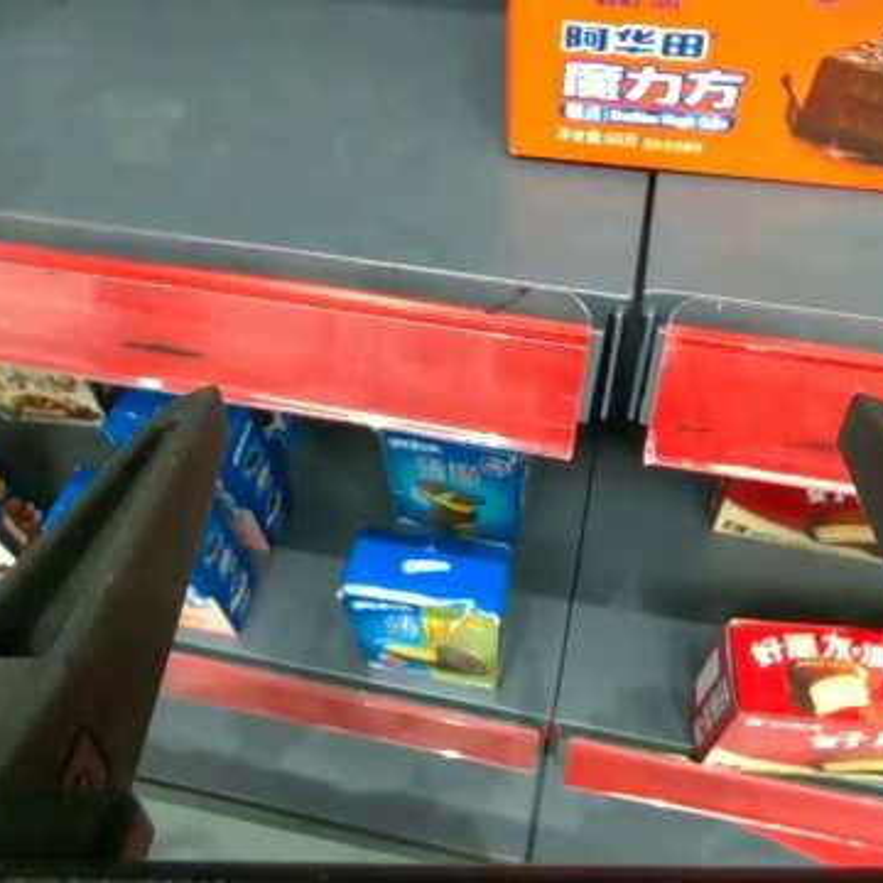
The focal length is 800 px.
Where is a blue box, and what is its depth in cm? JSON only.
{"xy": [423, 592], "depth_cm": 47.8}
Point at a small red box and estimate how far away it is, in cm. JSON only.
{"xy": [815, 695], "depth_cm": 45.2}
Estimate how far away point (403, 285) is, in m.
0.227
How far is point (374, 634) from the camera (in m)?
0.521
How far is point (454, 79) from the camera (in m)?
0.274
